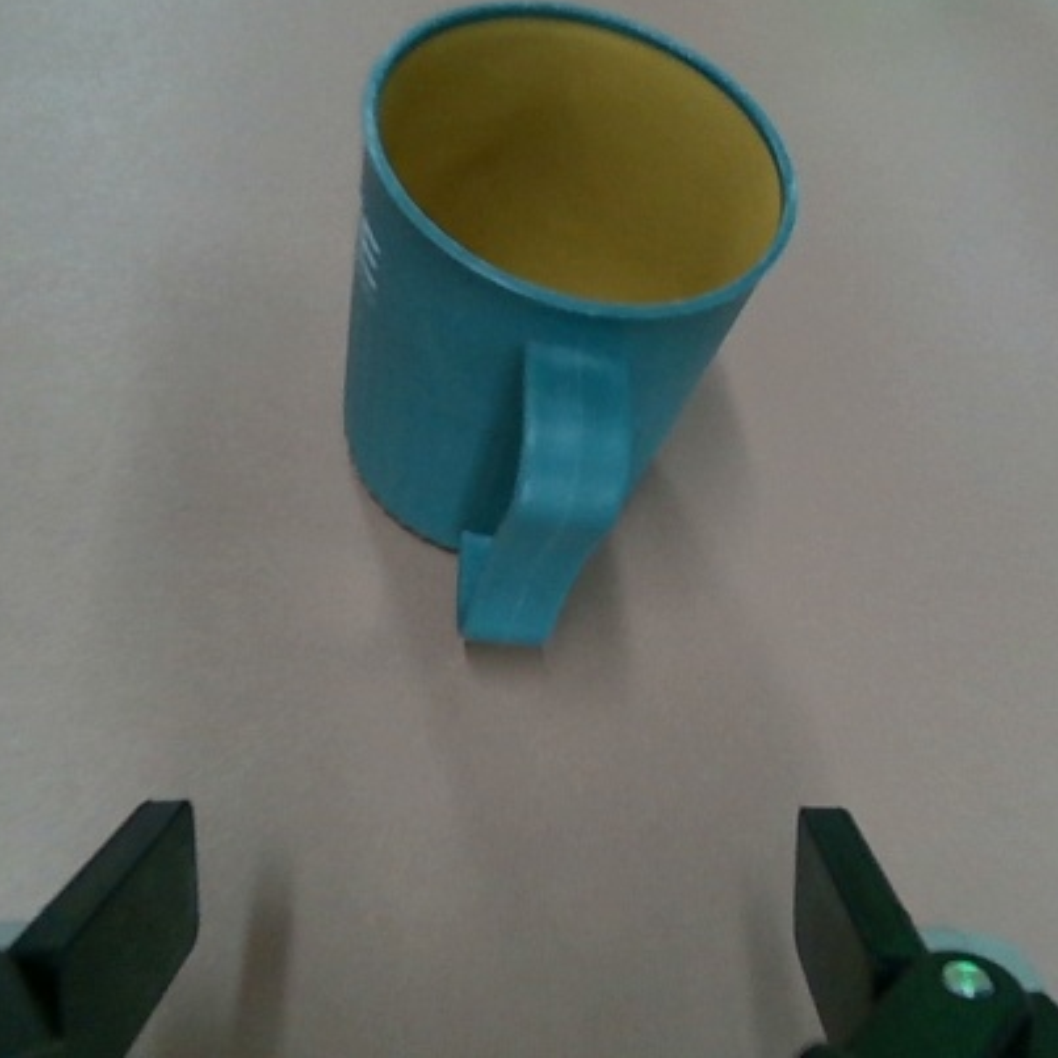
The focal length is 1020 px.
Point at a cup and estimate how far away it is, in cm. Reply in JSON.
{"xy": [584, 192], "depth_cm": 23.5}
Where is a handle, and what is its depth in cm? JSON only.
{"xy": [518, 571], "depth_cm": 18.2}
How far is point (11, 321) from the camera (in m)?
0.243
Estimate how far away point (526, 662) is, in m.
0.226
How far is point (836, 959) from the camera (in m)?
0.126
